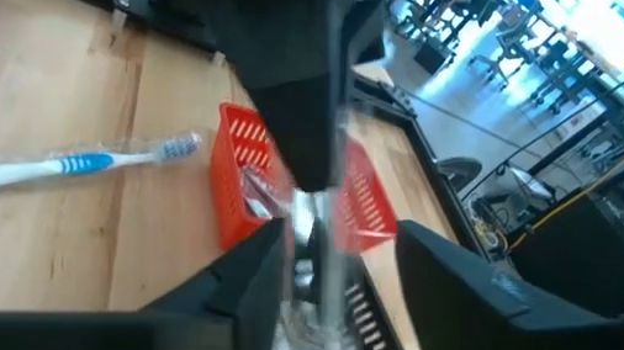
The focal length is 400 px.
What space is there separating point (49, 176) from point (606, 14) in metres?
5.038

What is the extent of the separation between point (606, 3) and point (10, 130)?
526.1 cm

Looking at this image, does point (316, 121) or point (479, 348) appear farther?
point (316, 121)

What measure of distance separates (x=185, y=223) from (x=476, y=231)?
1.198ft

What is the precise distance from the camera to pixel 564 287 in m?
2.107

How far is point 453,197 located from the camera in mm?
534

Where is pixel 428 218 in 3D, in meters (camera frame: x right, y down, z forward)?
(0.142, 0.053, 0.489)

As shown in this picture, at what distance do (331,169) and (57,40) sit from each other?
32.4 cm

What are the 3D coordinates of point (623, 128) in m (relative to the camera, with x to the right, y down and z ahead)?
(2.039, -0.303, 2.591)

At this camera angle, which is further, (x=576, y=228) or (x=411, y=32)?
(x=411, y=32)

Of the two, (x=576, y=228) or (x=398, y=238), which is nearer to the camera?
(x=398, y=238)

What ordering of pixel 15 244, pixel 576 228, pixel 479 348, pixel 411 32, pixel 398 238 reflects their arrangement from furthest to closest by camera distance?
1. pixel 411 32
2. pixel 576 228
3. pixel 15 244
4. pixel 398 238
5. pixel 479 348

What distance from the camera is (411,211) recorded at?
0.477 m

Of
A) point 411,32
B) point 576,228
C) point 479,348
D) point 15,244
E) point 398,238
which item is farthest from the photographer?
point 411,32

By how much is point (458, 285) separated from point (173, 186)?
269 millimetres

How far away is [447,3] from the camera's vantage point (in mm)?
4284

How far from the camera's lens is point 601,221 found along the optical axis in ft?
6.657

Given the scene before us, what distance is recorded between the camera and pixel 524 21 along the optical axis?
171.71 inches

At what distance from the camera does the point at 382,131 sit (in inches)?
22.60

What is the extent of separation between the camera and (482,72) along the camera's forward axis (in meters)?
4.680

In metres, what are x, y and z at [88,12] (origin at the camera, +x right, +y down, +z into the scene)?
(-0.216, -0.156, 0.380)

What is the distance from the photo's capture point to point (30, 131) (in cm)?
26.8

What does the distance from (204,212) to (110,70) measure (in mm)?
158
